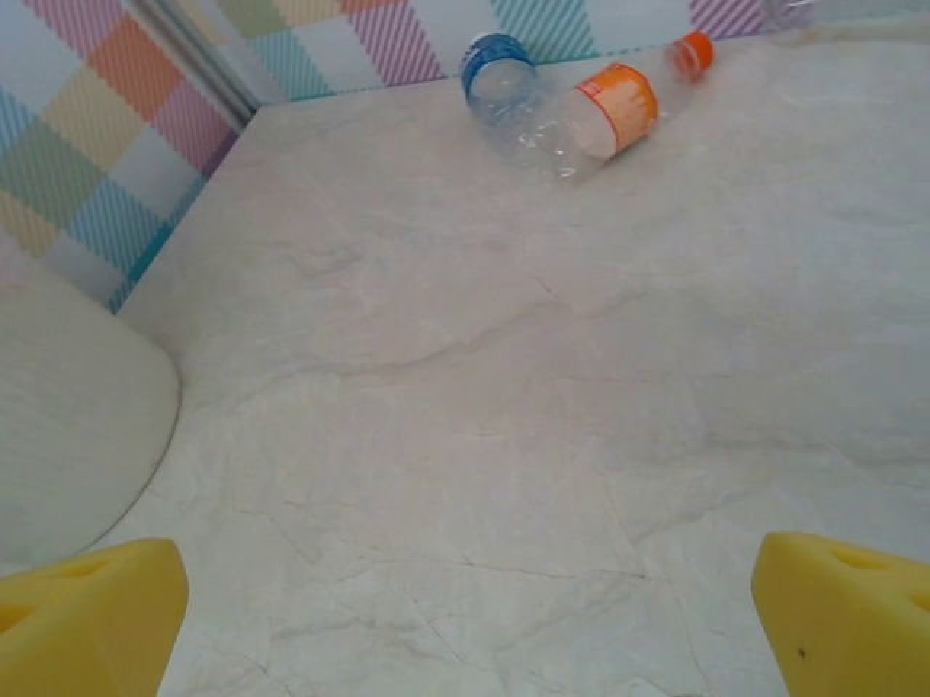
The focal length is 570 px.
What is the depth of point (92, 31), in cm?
65.2
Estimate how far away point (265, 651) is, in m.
0.36
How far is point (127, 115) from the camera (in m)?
0.70
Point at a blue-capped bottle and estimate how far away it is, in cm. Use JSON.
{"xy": [504, 95], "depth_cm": 48.1}
